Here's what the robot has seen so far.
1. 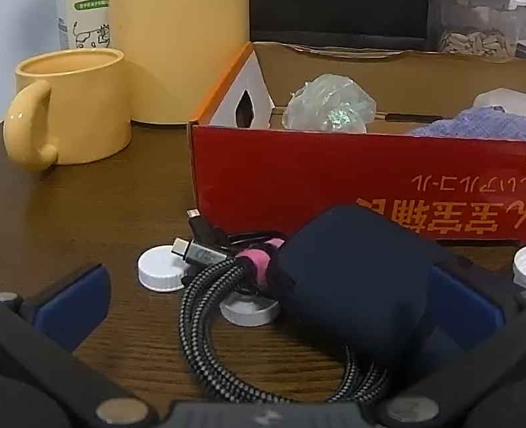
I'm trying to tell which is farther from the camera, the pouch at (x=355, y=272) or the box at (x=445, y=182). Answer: The box
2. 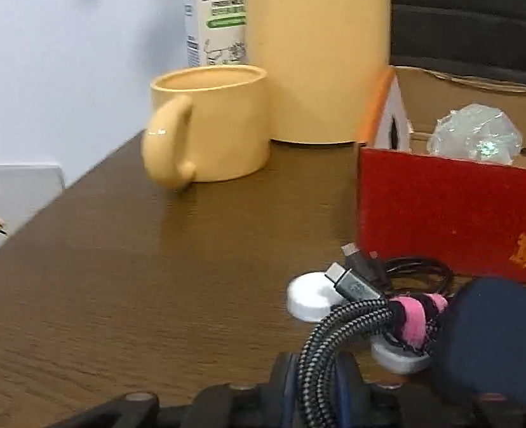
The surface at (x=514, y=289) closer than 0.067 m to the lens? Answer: No
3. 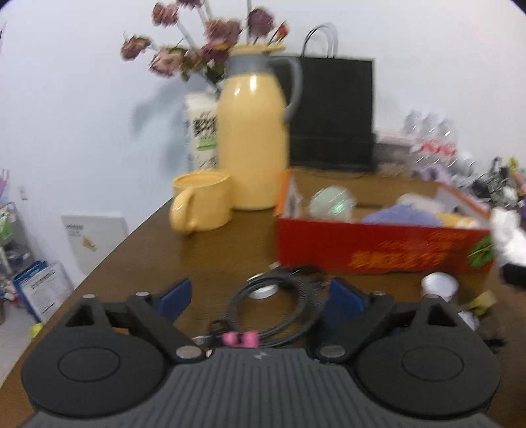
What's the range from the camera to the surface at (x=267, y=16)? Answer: Approximately 0.376 m
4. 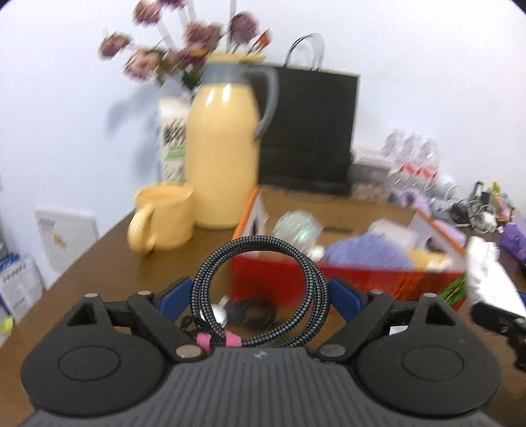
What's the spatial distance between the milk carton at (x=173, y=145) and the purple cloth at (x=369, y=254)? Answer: Approximately 0.425 m
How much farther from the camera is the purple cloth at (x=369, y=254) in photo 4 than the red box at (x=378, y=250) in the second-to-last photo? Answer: 0.061 m
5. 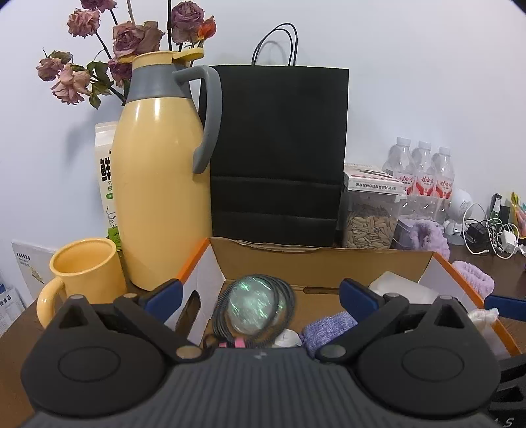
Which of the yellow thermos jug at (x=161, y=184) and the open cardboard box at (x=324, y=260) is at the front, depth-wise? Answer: The yellow thermos jug
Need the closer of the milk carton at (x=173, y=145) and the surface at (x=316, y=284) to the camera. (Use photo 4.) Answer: The surface at (x=316, y=284)
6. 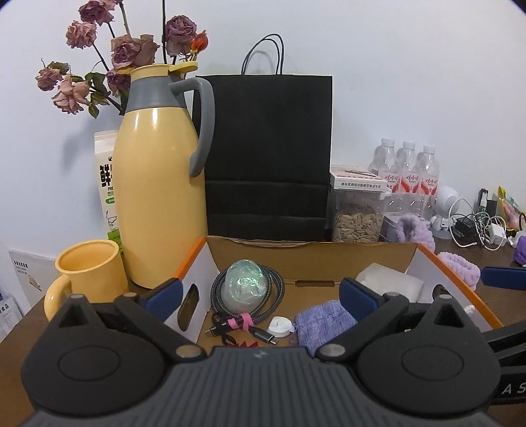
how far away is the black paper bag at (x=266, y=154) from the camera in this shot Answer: Approximately 0.427 m
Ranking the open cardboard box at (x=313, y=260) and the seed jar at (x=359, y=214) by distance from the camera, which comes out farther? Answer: The seed jar
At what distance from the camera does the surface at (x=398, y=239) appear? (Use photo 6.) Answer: Approximately 0.402 m
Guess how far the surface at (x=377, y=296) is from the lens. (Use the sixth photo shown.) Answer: Approximately 0.102 m
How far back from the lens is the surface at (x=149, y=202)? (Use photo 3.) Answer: Approximately 0.790 m
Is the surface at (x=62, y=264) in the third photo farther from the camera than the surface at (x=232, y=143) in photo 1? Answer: Yes
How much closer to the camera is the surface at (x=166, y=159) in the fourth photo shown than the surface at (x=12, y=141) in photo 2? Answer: 0.399 m
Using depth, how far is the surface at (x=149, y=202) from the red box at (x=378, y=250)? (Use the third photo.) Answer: Approximately 0.754 m
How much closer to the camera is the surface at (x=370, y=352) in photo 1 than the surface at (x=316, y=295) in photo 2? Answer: 0.046 m
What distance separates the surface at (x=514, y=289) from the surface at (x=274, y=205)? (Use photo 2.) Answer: Approximately 0.194 m
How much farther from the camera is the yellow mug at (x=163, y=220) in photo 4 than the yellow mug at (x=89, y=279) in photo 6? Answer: 0.112 m
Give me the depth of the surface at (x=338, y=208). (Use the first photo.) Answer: Approximately 0.226 m
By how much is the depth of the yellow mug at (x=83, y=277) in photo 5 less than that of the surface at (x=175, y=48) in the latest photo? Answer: 0.093 m
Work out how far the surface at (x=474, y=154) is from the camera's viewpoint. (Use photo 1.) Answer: Approximately 0.238 m
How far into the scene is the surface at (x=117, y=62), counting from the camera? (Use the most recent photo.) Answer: Approximately 0.273 m
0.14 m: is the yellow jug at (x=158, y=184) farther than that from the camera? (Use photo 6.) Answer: Yes
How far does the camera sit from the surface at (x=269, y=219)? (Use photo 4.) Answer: Approximately 0.461 m
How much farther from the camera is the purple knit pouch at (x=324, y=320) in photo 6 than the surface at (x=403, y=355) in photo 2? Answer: 0.066 m
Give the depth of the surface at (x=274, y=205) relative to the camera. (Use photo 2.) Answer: Approximately 0.334 m
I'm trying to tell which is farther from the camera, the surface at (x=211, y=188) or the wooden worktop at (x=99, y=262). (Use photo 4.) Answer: The surface at (x=211, y=188)
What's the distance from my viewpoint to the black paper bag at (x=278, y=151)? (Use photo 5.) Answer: Approximately 0.399 m
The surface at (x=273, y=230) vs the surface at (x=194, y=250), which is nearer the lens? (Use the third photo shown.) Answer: The surface at (x=194, y=250)
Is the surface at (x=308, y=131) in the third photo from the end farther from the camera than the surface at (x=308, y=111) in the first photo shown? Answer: Yes
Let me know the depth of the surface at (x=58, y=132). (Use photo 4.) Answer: Approximately 0.633 m
